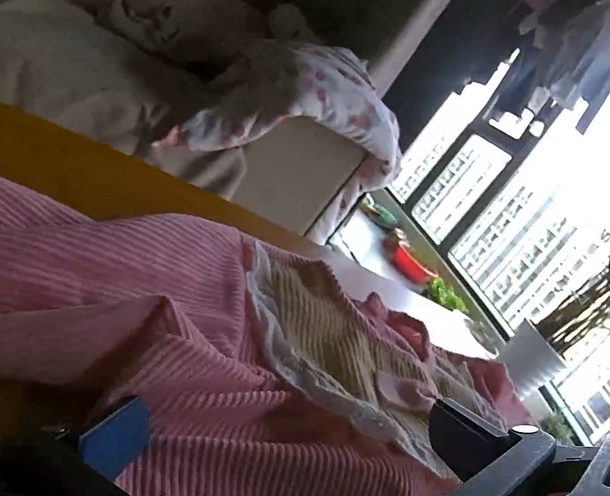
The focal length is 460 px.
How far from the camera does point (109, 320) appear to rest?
14.5cm

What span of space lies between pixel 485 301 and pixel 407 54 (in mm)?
1931

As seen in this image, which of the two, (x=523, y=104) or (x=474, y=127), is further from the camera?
(x=474, y=127)

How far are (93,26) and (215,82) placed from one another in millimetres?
385

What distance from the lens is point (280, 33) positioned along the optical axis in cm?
125.9

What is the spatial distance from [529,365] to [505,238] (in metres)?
1.185

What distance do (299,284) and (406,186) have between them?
3790mm

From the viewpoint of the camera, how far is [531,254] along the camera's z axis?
258.4 cm

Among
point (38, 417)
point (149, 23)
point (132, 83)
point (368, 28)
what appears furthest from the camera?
point (368, 28)

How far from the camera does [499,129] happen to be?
3180 millimetres

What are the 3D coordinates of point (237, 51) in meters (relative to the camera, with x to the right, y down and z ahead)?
(-0.194, -0.586, 1.257)

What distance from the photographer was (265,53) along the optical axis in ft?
2.873

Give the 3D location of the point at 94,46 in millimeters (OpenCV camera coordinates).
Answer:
(-449, -450, 847)

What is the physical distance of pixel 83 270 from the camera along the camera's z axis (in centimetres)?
16.1

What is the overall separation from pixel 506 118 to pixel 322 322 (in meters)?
3.399

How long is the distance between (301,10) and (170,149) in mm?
794

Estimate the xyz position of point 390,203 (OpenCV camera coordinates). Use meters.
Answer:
(0.723, -0.385, 3.817)

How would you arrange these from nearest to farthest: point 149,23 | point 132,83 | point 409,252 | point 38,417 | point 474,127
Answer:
point 38,417
point 132,83
point 149,23
point 409,252
point 474,127

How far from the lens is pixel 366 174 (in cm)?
97.2

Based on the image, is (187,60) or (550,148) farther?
(550,148)

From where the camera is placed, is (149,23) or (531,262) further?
(531,262)

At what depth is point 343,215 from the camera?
1.054m

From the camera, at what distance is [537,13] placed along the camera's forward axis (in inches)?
72.71
